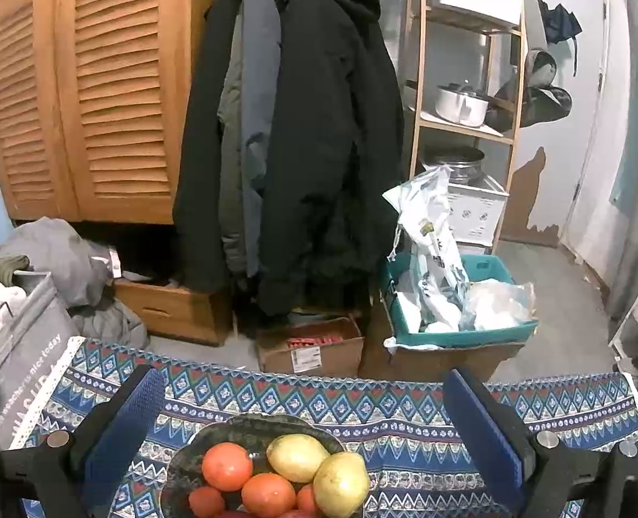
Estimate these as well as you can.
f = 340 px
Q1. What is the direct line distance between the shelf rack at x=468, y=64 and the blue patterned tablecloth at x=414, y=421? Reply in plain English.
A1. My estimate is 1.050 m.

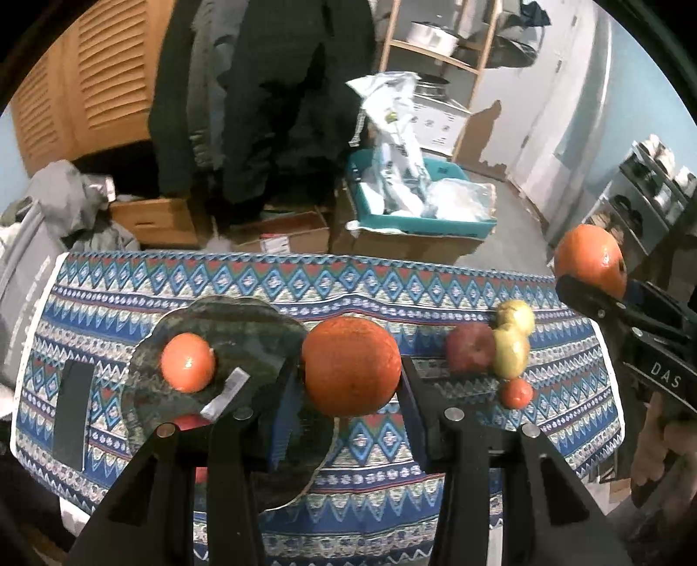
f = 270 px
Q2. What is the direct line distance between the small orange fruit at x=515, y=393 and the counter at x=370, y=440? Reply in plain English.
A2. My estimate is 0.212 m.

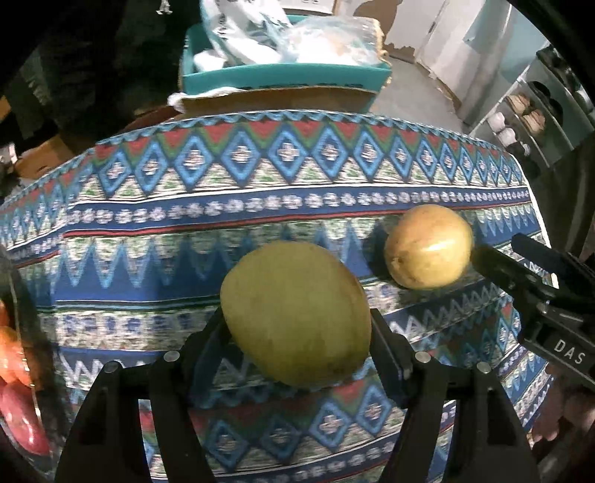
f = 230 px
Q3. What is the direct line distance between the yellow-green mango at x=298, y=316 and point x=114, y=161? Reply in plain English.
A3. My estimate is 0.185 m.

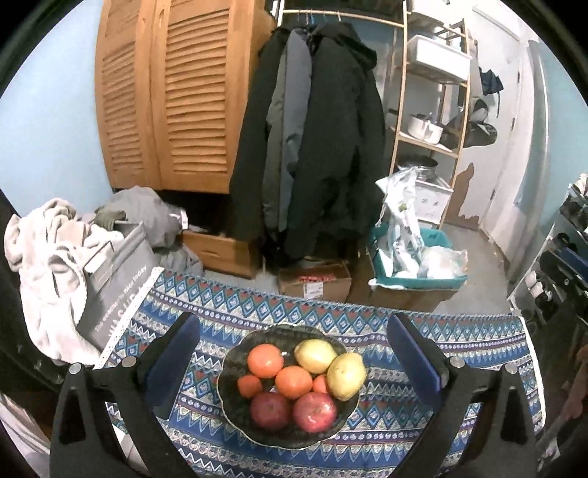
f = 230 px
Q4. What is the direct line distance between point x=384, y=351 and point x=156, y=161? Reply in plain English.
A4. My estimate is 0.957 m.

